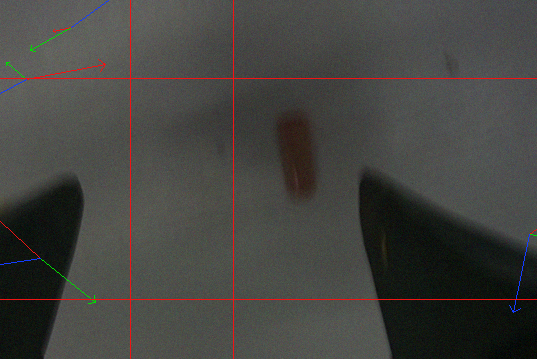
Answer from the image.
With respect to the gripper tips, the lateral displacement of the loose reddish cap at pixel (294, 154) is 1.1 in to the right.
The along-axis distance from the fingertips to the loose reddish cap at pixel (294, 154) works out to 1.1 in.
